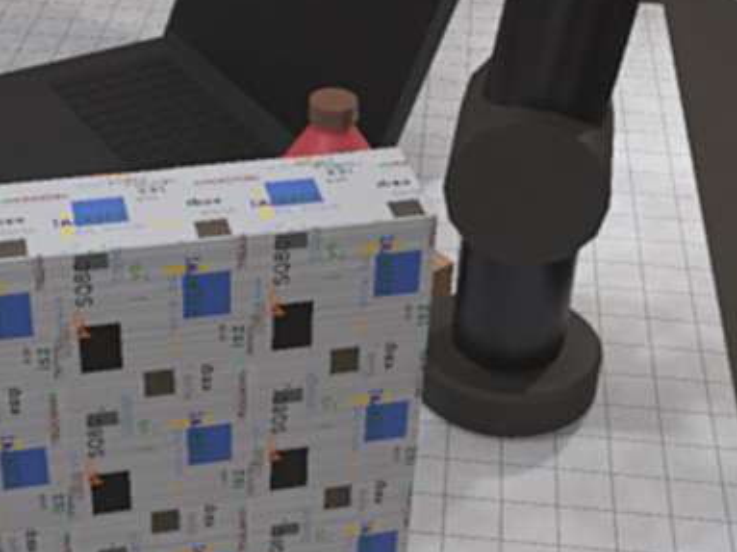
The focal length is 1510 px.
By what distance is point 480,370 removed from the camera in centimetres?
94.7

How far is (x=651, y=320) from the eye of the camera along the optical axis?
1061 mm

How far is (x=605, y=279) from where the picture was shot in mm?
1099

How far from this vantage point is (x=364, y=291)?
612 mm

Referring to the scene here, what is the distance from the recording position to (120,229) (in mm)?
580

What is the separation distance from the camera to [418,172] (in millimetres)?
1212

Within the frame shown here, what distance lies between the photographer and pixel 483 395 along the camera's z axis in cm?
93.0

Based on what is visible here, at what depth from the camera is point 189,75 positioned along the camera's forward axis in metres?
1.304

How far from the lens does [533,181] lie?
851 millimetres
